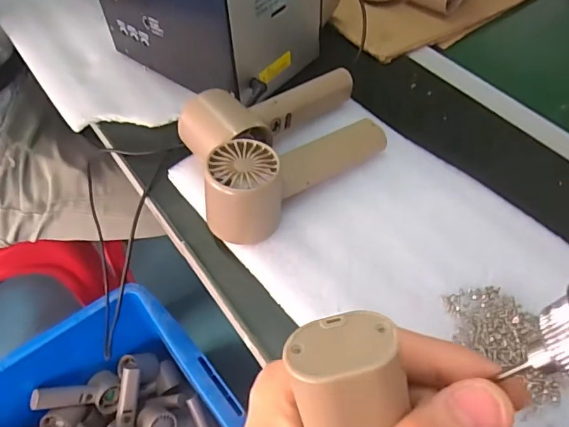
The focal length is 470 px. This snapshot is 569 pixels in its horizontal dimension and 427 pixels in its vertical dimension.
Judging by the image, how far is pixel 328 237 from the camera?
14.10 inches

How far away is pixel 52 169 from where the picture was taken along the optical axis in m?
0.64

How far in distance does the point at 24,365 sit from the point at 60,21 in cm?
51.3

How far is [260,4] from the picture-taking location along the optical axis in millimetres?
382

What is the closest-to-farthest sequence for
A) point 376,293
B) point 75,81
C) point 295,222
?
point 376,293 < point 295,222 < point 75,81

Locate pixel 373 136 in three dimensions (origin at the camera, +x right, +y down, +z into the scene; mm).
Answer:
(74, -64, 392)

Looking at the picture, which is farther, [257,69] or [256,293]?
[257,69]

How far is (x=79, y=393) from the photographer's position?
0.81 m

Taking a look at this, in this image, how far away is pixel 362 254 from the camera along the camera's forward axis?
0.35 m

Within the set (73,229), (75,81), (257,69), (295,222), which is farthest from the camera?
(73,229)

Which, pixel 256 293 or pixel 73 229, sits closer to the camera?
pixel 256 293

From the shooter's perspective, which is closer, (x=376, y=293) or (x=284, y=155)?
(x=376, y=293)

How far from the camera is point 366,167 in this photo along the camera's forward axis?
394 millimetres

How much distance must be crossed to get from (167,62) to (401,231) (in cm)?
27.5

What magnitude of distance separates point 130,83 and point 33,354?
1.615 feet

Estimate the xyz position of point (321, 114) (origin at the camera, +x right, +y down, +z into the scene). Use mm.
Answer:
(33, -89, 419)

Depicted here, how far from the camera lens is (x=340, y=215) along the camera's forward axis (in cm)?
37.1

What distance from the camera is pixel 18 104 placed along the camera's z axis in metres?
0.69

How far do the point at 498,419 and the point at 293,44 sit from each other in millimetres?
384

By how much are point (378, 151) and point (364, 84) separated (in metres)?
0.10

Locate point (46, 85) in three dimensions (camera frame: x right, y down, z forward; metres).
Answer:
(-0.238, -0.128, 0.470)

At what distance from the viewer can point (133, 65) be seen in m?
0.48

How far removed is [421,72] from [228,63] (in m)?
0.21
